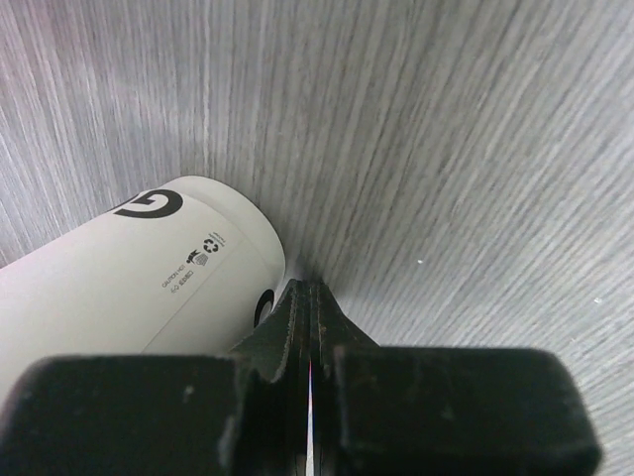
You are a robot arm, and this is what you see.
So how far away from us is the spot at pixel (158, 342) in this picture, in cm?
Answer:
about 9.3cm
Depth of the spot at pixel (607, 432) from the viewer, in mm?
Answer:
about 135mm
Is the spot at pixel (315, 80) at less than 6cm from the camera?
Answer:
no
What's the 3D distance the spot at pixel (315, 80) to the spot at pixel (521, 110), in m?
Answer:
about 0.050m
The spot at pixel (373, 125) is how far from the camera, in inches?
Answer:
about 4.1in
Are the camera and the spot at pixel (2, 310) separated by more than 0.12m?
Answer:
no
